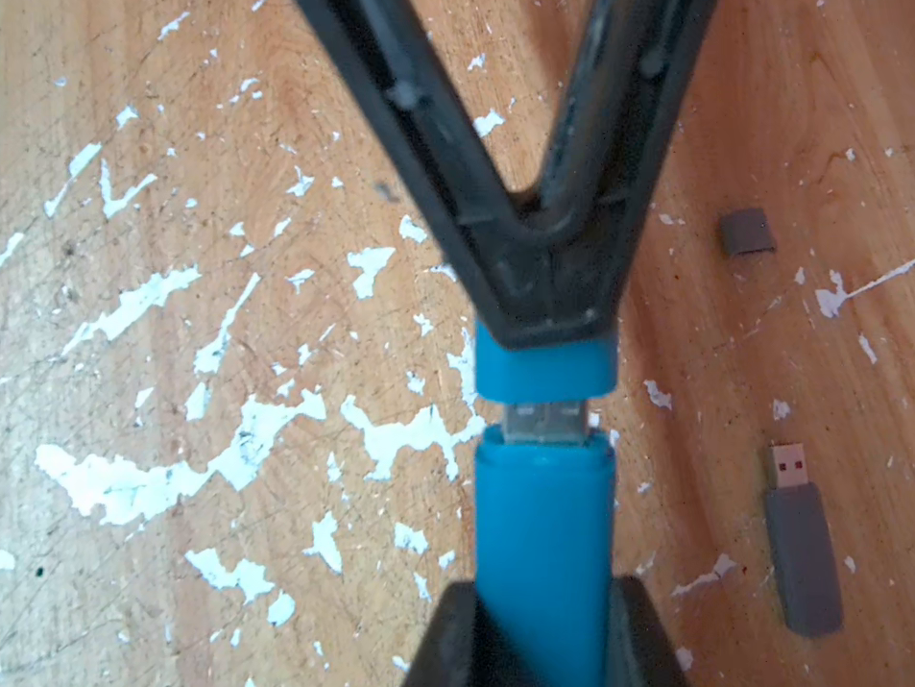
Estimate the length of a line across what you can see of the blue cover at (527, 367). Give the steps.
Real size ≈ 2.0 cm
Endpoints: (474, 362), (616, 377)
Size in pixels = √((616 − 474)² + (377 − 362)²) = 143 px
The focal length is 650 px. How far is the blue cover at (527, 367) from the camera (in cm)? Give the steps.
Depth = focal length × real size ÷ size in pixels = 650 × 2.0 ÷ 143 = 9.1 cm
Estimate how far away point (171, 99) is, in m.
0.202
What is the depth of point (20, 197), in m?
0.185
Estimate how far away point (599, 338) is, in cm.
9.0
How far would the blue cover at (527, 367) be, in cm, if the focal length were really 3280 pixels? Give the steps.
Depth = focal length × real size ÷ size in pixels = 3280 × 2.0 ÷ 143 = 45.9 cm
